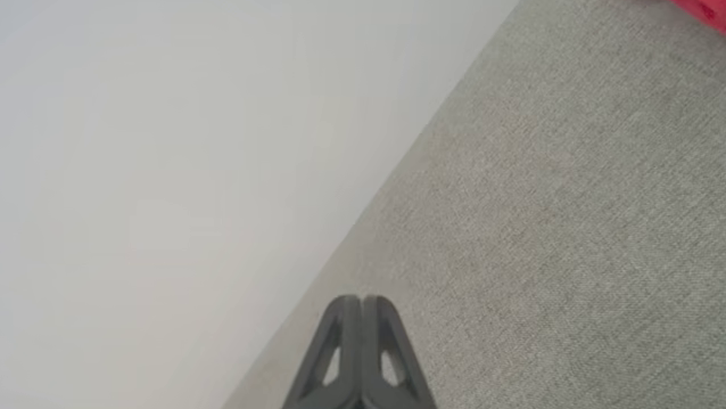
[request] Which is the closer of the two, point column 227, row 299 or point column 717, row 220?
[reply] point column 717, row 220
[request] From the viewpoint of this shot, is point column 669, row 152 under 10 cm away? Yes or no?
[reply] No
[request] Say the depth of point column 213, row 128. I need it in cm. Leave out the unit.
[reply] 59.0
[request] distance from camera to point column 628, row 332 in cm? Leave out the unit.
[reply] 18.1
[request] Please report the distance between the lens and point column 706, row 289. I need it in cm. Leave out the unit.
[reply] 16.6
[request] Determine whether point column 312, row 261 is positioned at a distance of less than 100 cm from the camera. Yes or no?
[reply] Yes
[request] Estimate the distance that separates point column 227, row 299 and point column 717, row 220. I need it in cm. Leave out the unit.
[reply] 56.1
